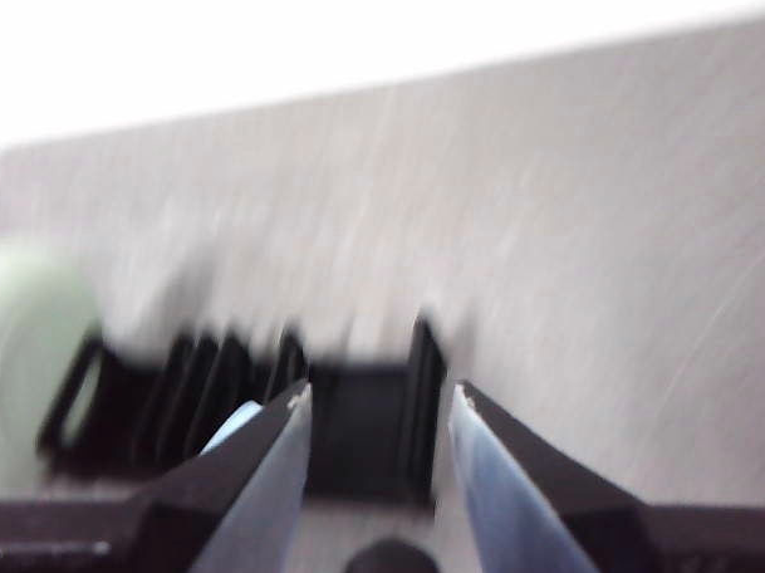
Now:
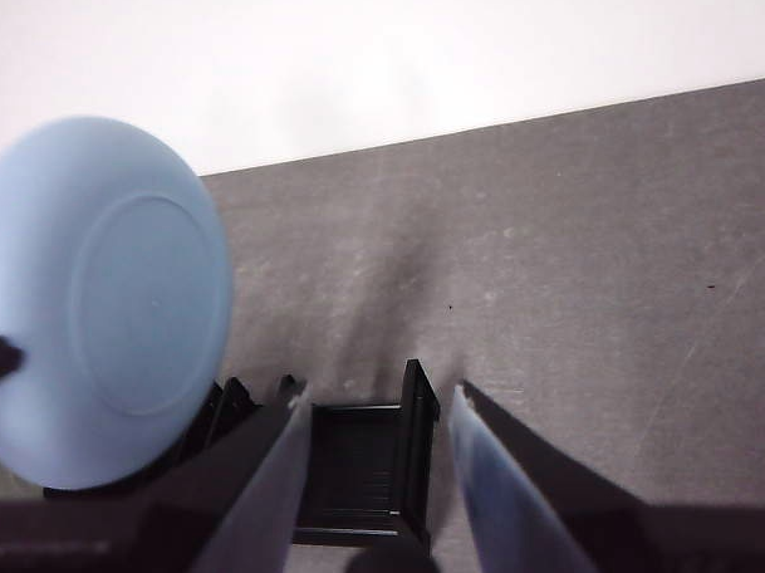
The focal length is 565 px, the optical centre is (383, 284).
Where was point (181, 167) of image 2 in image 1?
moved
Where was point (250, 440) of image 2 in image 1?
on the gripper
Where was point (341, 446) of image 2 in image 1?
[344, 400]
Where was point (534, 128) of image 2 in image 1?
[556, 65]
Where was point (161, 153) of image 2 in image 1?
moved
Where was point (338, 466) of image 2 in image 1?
[341, 421]
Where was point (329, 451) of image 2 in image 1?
[332, 405]
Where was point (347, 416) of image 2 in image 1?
[351, 369]
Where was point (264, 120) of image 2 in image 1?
[263, 50]
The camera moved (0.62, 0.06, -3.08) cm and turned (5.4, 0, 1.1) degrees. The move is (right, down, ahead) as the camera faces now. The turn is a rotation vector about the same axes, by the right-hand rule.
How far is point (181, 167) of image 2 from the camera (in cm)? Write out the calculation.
Match in image 1: it moved, so can't triangulate
Estimated depth ≈ 33.2 cm
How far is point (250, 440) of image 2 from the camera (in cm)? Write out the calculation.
Match in image 1: it moves with the camera, so can't triangulate
Estimated depth ≈ 9.7 cm
